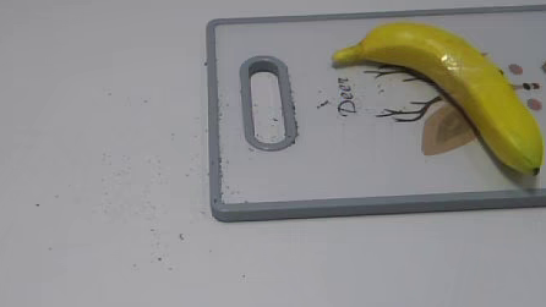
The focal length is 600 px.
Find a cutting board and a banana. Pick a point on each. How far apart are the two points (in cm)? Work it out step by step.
Cutting board: at (364, 138), depth ≈ 45.3 cm
Banana: at (432, 51), depth ≈ 46.7 cm
Offset across the image ≈ 8.8 cm
Depth offset = 46.7 - 45.3 = 1.4 cm
Total distance = √(offset across the image² + depth offset²) = √(8.8² + 1.4²) = 8.9 cm
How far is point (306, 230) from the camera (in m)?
0.410
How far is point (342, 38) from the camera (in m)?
0.531
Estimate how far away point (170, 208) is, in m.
0.425
